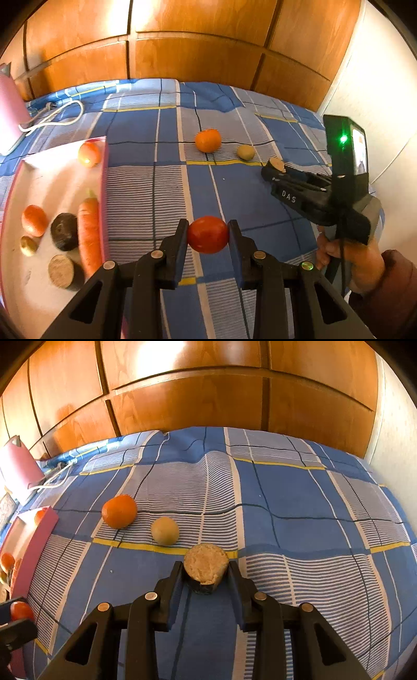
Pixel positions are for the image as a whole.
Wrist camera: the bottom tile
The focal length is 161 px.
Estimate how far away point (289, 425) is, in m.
0.30
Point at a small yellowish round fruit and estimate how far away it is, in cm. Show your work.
Position in the image: (164, 530)
Edge pixels: (151, 534), (179, 528)
Size in pixels = √((179 − 151)² + (534 − 528)²) = 29 px
Physical size ≈ 2.6 cm
Distance = focal length × physical size / size in pixels = 161 × 2.6 / 29 = 14.4 cm
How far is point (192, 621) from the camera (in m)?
0.10
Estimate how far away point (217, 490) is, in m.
0.18
